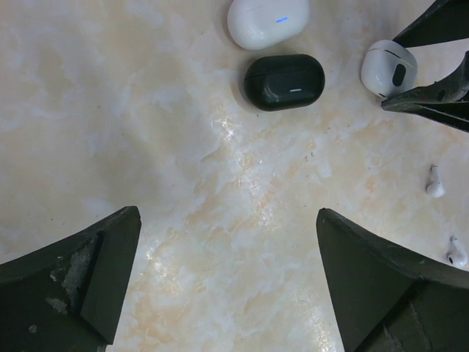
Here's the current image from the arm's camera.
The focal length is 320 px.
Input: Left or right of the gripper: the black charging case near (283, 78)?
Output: right
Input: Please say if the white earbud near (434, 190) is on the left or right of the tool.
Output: right
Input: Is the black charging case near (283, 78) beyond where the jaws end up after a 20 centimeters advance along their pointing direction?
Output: no
